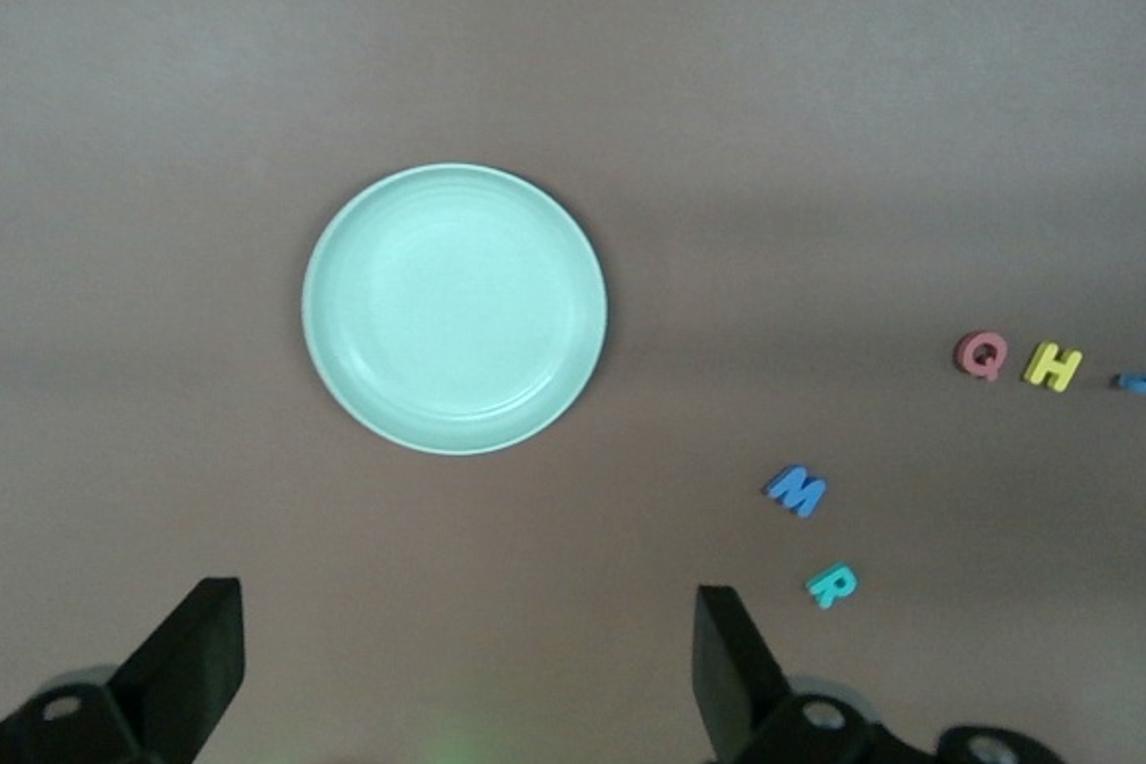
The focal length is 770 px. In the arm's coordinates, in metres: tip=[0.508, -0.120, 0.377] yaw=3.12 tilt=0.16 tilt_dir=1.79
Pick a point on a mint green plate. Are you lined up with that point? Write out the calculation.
Mint green plate: pixel (454, 293)
Where the gripper would land: (481, 293)
Error right in the picture ≈ -0.019 m
Error up in the picture ≈ 0.000 m
Picture right, in the arm's axes = (cos(yaw), sin(yaw)) = (cos(3.12), sin(3.12)) = (-1.000, 0.022)
Picture up, in the arm's axes = (-sin(yaw), cos(yaw)) = (-0.022, -1.000)
Move = error right × picture right + error up × picture up = -0.019 × (-1.000, 0.022) + 0.000 × (-0.022, -1.000) = (0.019, 0.000) m
Goal = tip + move = (0.508, -0.120) + (0.019, 0.000) = (0.527, -0.120) m
Length of the move = √(0.019² + 0.000²) = 0.019 m
Lined up (within 0.02 m)? 0.019 < 0.02, so yes
